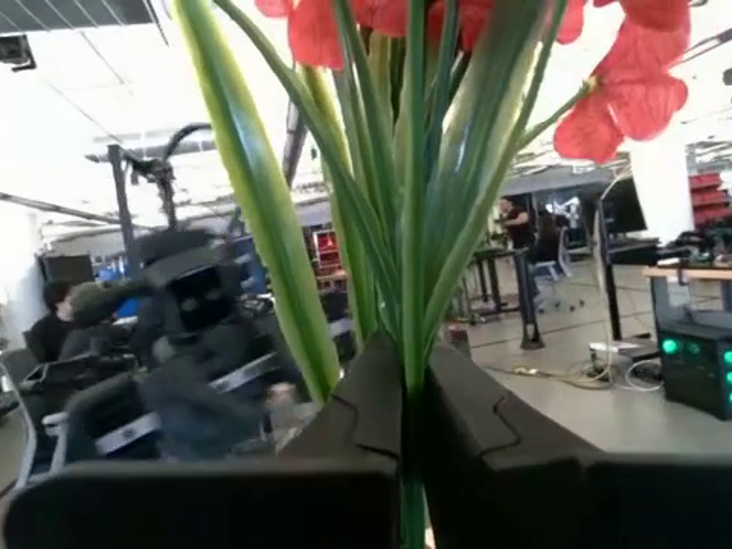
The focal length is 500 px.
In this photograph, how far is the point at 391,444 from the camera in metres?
0.06

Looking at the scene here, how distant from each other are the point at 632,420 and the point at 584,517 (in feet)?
11.30

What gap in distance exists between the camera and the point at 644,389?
133.48 inches

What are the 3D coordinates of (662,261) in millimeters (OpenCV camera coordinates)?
(2054, -90, 3468)

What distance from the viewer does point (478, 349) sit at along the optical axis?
4.94m

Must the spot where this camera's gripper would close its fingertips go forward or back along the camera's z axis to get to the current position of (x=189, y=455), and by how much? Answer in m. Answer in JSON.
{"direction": "forward", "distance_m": 0.177}

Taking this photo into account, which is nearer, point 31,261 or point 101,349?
point 101,349

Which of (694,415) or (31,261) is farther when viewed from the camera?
(31,261)

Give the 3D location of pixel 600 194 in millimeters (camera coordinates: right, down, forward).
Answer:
(1801, -618, 3843)

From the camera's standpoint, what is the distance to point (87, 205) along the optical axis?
5.01m

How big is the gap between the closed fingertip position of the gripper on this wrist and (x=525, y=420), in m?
0.04

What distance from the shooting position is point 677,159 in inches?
144.87

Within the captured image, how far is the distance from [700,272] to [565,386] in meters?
1.20

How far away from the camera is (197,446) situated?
11.20 inches

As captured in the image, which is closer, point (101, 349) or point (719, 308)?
point (101, 349)

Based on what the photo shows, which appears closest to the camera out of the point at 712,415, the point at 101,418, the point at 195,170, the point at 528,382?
the point at 101,418

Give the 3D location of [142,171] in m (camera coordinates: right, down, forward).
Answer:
(-1.026, -0.472, 2.216)

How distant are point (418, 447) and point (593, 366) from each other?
429.0cm

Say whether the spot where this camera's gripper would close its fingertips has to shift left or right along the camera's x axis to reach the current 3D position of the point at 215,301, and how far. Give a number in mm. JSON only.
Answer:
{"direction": "left", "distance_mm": 111}

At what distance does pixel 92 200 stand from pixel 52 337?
2536 millimetres

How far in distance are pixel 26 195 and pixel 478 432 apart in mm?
5514

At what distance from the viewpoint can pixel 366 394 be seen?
7.3 cm

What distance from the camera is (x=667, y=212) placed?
3652 millimetres

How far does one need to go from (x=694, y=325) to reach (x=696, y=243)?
27.05 inches

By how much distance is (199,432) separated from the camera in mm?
285

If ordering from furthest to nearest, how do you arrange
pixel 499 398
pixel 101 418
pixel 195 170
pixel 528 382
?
pixel 195 170, pixel 528 382, pixel 101 418, pixel 499 398

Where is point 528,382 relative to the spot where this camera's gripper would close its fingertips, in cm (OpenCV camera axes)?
(125.5, 82.0, 377.9)
